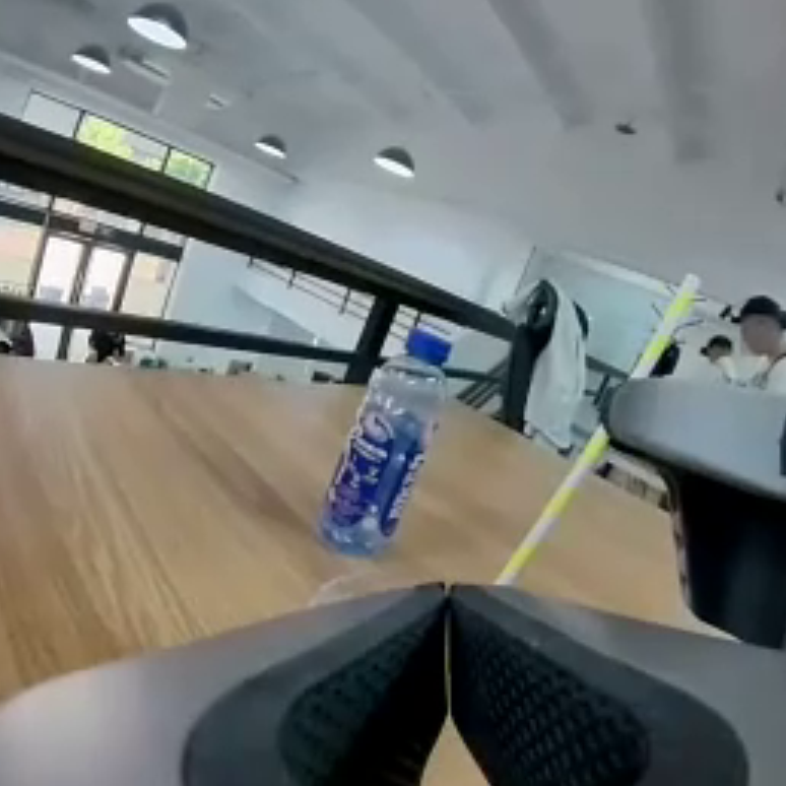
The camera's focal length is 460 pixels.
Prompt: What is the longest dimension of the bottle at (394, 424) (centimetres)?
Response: 21.4 centimetres

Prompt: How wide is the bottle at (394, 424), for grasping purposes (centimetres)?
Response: 6.2 centimetres

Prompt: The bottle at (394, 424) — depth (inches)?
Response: 15.0 inches

